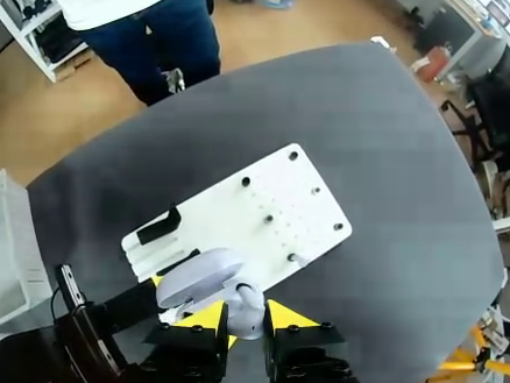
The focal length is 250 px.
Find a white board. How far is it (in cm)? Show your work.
Position in the image: (282, 220)
Endpoints: (209, 189), (265, 289)
Span in pixels = √((265 - 209)² + (289 - 189)²) = 115 px
Actual span ≈ 15.7 cm
Depth = focal length × actual span / span in pixels = 250 × 15.7 / 115 = 34.1 cm
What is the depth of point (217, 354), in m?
0.077
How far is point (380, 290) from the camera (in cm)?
33.2
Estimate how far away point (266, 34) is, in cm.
133.2
